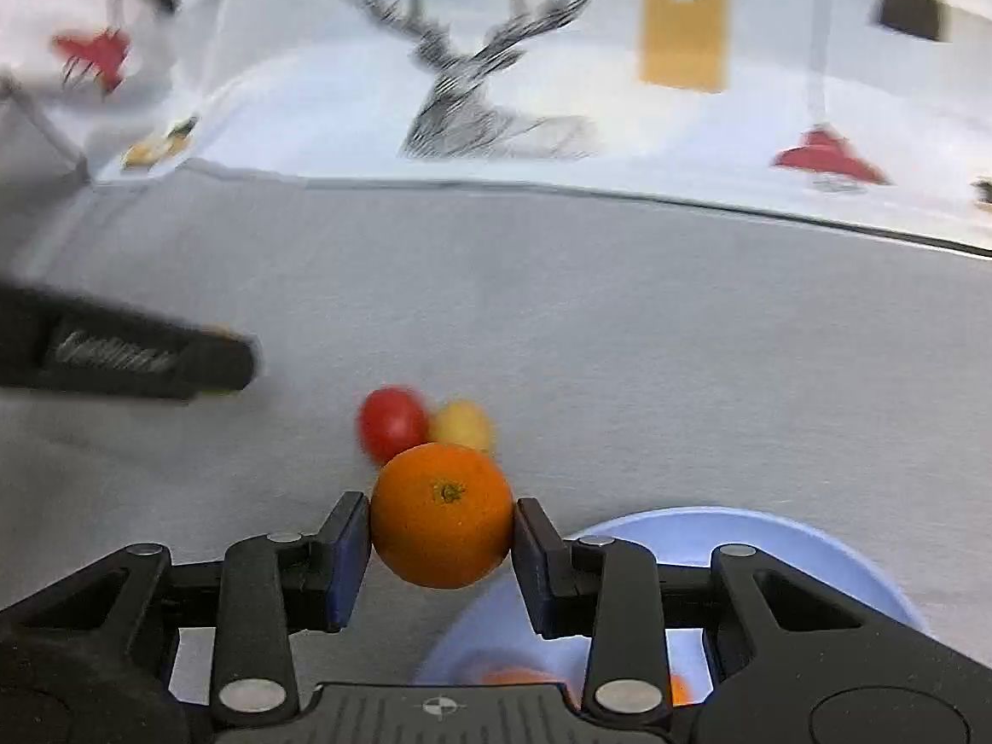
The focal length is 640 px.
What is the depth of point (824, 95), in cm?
35.7
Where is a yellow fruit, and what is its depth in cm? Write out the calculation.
Position in the image: (459, 422)
Opposite edges: (432, 417), (493, 430)
Apparent size = √((493 − 432)² + (430 − 417)²) = 62 px
Physical size ≈ 2.5 cm
Depth = focal length × physical size / apparent size = 640 × 2.5 / 62 = 25.8 cm
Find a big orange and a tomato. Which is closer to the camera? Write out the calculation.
Big orange: pixel (440, 499), depth ≈ 13.6 cm
Tomato: pixel (393, 419), depth ≈ 25.6 cm
Depths: 13.6 < 25.6
Closer to the camera: big orange
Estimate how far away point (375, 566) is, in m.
0.238
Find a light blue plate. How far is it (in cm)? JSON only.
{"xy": [492, 634], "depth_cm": 19.7}
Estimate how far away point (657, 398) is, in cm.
26.4
